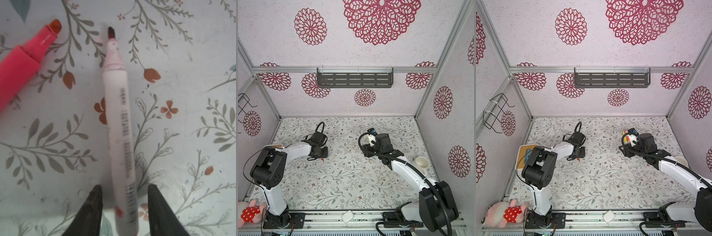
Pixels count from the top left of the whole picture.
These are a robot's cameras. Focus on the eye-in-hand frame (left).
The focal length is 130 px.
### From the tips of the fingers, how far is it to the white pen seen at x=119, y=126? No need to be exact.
About 0.05 metres

